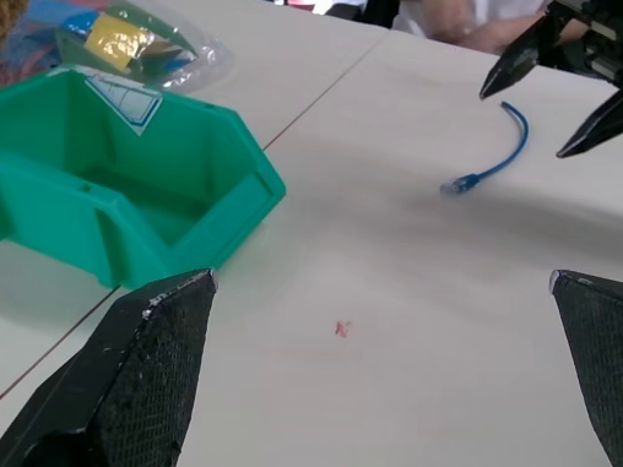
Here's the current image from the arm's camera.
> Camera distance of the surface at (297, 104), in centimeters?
I'd say 51.5 cm.
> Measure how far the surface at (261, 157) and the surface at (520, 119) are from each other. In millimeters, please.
Best guess: 349 mm.
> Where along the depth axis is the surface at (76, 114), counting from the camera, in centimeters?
The camera is 35.2 cm from the surface at (76, 114).
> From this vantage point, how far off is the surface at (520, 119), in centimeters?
Roughly 53.4 cm from the viewpoint.
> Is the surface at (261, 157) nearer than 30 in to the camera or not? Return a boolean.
True
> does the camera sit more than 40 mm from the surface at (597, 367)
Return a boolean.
True
